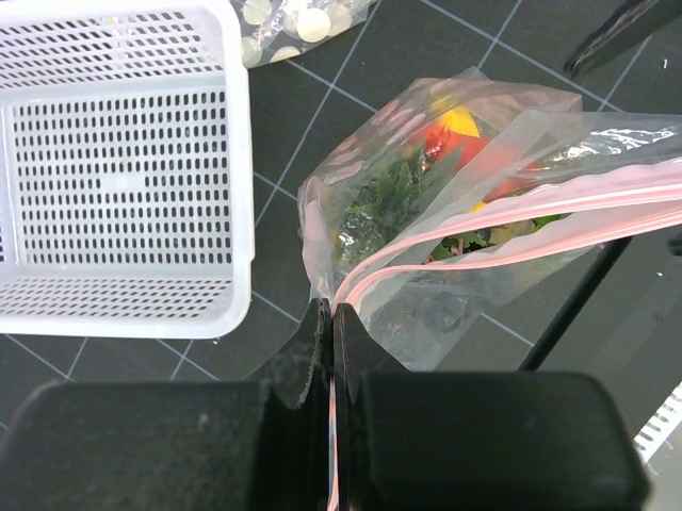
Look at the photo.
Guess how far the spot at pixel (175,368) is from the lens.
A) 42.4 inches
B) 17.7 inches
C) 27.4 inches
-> B
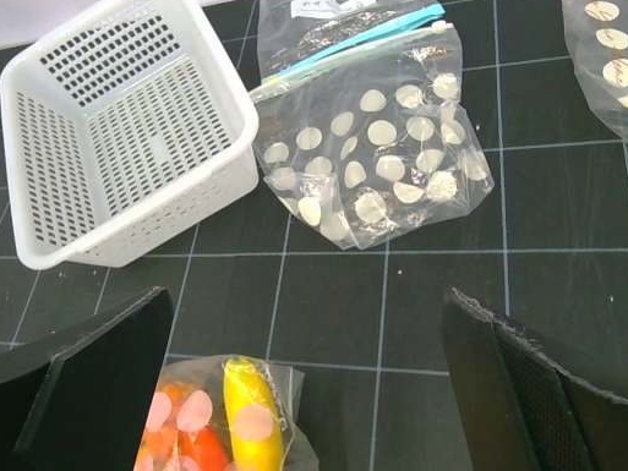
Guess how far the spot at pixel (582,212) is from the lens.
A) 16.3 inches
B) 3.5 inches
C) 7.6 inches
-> A
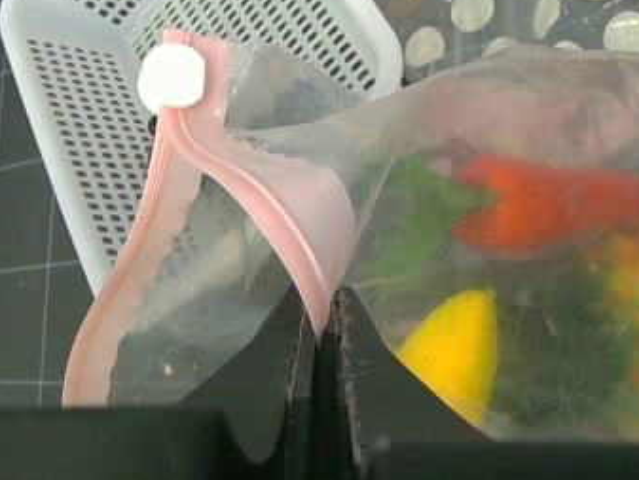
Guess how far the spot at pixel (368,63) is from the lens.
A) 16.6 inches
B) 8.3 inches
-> A
